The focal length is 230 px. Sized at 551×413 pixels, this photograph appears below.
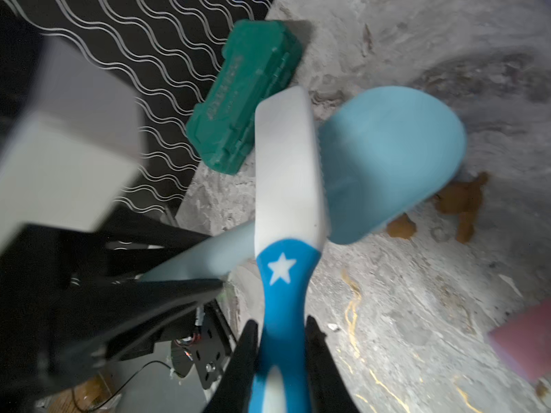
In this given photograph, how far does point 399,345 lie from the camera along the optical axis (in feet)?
0.64

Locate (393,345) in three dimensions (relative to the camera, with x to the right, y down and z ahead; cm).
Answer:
(10.2, 11.2, 20.0)

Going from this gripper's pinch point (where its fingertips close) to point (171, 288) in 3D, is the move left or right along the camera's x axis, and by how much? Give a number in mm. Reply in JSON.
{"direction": "left", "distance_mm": 55}

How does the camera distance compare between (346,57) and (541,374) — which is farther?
(346,57)

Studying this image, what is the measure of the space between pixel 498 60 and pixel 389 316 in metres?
0.23

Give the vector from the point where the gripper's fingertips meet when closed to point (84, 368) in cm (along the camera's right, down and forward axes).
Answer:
(-8.4, 1.5, 0.5)

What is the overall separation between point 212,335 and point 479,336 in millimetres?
315

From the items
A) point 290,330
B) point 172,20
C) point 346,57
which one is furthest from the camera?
point 172,20

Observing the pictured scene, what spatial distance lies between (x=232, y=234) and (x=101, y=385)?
23.64 inches

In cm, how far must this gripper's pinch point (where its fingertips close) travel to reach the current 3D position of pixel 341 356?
16.9

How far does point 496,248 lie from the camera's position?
167 mm

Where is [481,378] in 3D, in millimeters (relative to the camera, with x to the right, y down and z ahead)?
(144, 112, 160)

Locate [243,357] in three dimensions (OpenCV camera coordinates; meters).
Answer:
(-0.010, 0.044, 0.073)

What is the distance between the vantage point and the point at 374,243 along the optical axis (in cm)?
22.9

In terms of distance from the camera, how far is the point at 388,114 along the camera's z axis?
4.82 inches

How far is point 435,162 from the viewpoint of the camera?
11.0 cm

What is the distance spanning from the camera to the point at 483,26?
0.667ft

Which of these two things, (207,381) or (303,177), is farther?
(207,381)

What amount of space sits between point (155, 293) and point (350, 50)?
0.34 meters

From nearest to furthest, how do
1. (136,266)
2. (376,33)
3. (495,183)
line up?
(136,266) → (495,183) → (376,33)

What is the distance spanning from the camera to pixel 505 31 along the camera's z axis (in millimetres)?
191

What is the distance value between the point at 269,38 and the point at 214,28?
0.725 ft

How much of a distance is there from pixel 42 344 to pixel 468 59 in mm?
332

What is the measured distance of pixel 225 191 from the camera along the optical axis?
0.44 metres

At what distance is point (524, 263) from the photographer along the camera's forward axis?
0.16m

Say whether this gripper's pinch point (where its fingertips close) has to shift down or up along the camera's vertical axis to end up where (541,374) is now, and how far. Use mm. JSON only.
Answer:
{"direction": "down", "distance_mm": 37}

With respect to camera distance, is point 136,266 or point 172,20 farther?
point 172,20
